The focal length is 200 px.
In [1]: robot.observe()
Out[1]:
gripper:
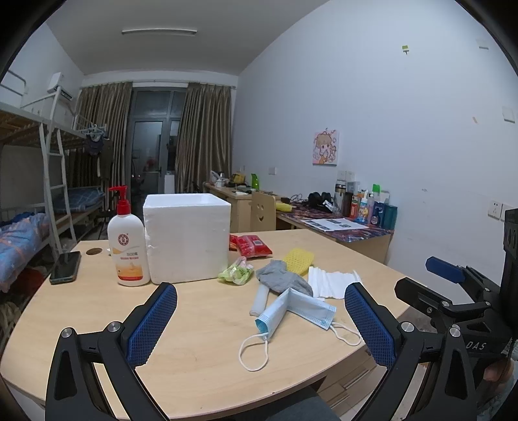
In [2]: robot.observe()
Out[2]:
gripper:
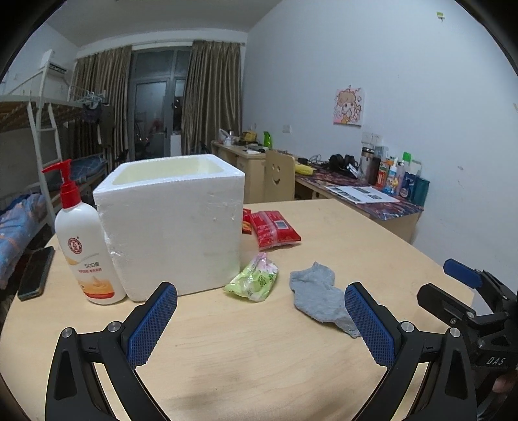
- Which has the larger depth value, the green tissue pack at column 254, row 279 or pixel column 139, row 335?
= green tissue pack at column 254, row 279
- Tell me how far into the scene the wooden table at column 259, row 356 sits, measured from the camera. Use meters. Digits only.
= 0.18
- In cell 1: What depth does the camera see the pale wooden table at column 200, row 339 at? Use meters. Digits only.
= 0.24
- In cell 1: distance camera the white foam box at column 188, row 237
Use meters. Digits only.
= 0.36
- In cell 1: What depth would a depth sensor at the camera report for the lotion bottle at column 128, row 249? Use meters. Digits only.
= 0.31
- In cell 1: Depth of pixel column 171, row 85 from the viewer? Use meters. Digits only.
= 2.91
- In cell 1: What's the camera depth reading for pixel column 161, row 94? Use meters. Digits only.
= 2.98
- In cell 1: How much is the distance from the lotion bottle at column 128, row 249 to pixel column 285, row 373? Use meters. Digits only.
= 0.33
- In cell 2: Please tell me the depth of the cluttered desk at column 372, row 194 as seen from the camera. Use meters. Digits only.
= 0.82
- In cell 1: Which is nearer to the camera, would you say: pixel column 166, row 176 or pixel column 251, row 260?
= pixel column 251, row 260
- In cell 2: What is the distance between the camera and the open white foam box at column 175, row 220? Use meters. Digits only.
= 0.20
